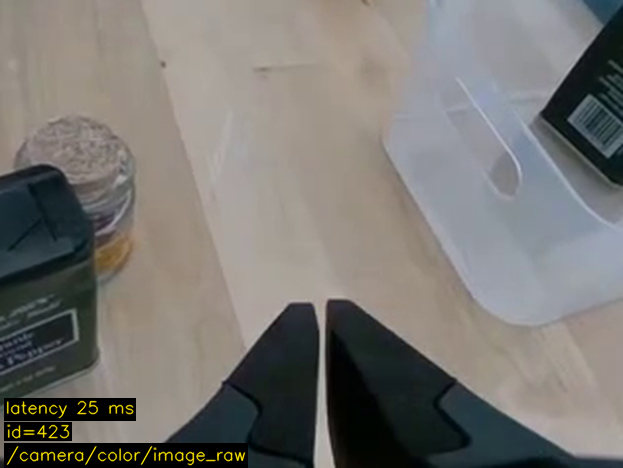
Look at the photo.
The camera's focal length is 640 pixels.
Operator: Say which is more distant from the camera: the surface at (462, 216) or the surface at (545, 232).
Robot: The surface at (462, 216)
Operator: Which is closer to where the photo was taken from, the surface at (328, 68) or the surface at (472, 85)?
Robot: The surface at (472, 85)
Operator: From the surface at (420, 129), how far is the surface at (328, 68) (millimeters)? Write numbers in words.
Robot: Seventy-three millimetres
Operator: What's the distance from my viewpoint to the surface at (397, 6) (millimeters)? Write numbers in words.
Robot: Three hundred ninety-one millimetres
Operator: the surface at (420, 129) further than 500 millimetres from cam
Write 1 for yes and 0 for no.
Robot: 0
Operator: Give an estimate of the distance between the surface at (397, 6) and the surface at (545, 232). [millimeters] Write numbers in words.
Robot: Two hundred two millimetres
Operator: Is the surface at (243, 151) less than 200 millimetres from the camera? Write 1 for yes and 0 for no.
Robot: 0
